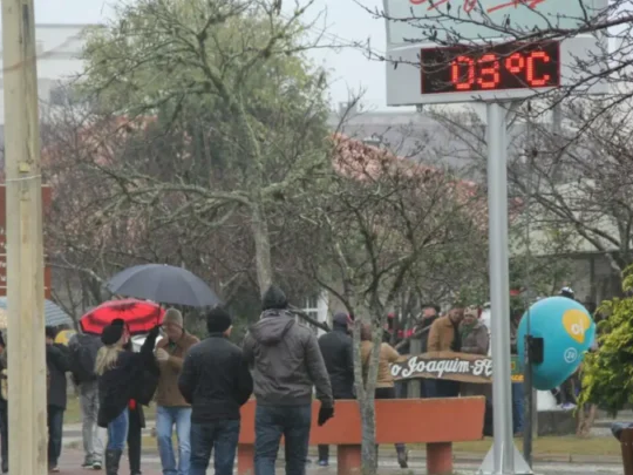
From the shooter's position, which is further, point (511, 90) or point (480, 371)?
point (480, 371)

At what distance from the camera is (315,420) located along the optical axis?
17300mm

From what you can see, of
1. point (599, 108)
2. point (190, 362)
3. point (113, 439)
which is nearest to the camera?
point (599, 108)

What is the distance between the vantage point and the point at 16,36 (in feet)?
38.1

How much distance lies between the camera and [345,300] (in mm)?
18259

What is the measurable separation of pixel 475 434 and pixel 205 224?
6.28 metres

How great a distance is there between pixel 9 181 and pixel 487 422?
1112 centimetres

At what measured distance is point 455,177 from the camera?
2540cm

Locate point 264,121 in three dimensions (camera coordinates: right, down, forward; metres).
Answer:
(-1.03, -2.28, 32.67)

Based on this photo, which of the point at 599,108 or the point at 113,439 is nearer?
the point at 599,108

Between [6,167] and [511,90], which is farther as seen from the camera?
[511,90]

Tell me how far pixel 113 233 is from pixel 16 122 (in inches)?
706

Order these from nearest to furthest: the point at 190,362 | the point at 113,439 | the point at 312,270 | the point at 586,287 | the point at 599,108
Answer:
the point at 599,108
the point at 190,362
the point at 113,439
the point at 312,270
the point at 586,287

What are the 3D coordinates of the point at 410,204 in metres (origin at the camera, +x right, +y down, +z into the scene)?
(1.11, -0.39, 19.62)

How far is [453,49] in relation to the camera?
34.2ft

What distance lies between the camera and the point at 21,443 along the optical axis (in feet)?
38.1

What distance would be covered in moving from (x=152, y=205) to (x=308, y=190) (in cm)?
211

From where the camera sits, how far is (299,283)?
30140 mm

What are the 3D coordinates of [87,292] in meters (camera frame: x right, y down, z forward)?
(-5.08, 1.22, 36.78)

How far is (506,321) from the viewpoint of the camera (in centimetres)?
1619

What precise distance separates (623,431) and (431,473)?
19.4 feet

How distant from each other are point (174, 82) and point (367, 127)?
1960 inches

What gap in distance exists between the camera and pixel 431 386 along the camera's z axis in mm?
22268
